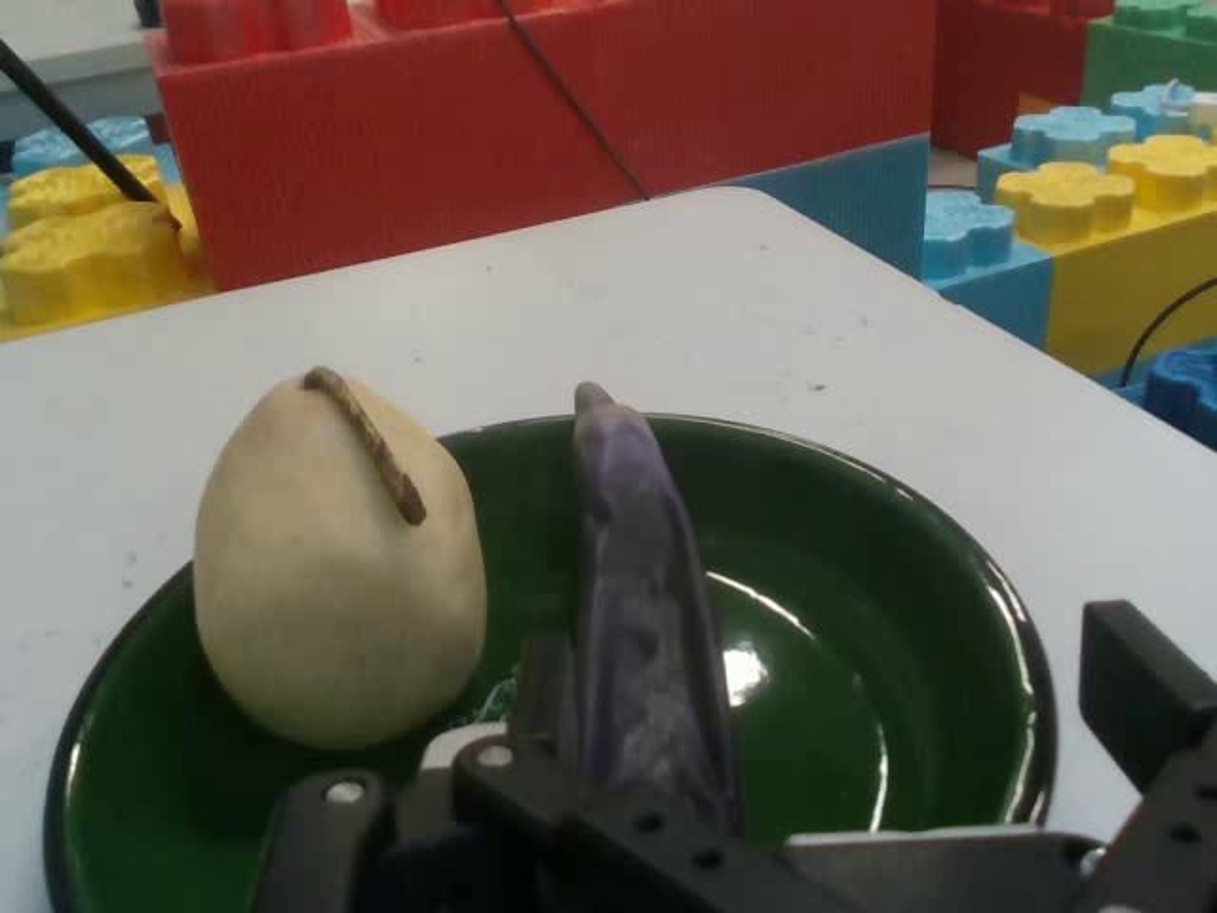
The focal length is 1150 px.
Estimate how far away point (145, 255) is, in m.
0.788
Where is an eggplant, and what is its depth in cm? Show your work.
Location: (637, 607)
Endpoints: (579, 609), (708, 601)
Size in the image = sqrt((708 - 579)**2 + (609 - 601)**2) = 129 px
Actual size ~ 3.1 cm
Depth = focal length * actual size / size in the image = 1150 * 3.1 / 129 = 27.6 cm
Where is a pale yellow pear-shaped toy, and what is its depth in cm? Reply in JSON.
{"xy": [343, 560], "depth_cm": 24.9}
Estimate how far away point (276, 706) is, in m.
0.263
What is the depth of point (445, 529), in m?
0.265
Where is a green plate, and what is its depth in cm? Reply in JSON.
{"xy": [913, 573], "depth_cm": 29.7}
